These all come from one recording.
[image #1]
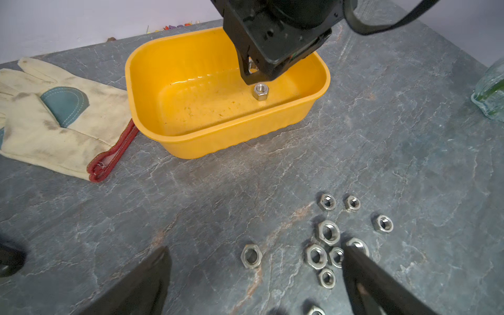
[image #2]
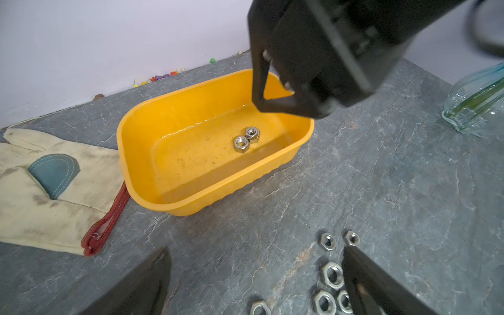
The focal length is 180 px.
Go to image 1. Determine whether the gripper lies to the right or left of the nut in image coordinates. Left.
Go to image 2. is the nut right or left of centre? Right.
